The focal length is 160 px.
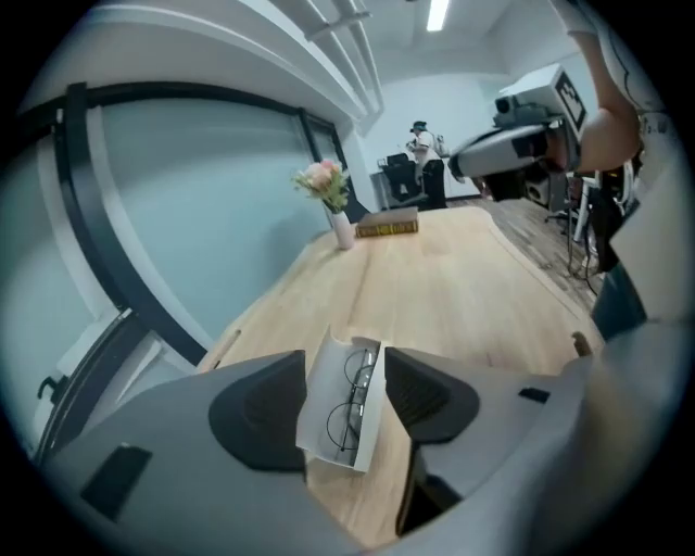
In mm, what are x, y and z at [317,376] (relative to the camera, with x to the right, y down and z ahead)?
(-40, 142, 203)

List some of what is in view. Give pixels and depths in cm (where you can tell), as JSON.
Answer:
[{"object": "glasses", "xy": [356, 393]}, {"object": "case", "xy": [325, 417], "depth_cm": 16.3}]

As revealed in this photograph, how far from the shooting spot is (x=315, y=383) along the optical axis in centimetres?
19.5

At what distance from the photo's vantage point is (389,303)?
29.7cm

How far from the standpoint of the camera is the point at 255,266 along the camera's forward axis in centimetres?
84.5

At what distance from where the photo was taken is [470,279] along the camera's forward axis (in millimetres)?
275

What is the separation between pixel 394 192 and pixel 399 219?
2575mm

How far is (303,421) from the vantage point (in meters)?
0.15

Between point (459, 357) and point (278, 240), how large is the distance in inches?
42.86

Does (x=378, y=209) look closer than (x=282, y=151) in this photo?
No

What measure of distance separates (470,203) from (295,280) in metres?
3.49

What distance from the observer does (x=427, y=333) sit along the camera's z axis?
222mm

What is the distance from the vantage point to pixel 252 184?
825mm

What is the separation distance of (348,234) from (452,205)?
3.10 meters

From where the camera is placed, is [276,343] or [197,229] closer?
[276,343]

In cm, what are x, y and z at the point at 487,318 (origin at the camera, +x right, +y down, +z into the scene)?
(21.6, 6.9, 20.2)

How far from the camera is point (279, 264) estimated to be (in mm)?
1022

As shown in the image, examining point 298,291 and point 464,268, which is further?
point 298,291
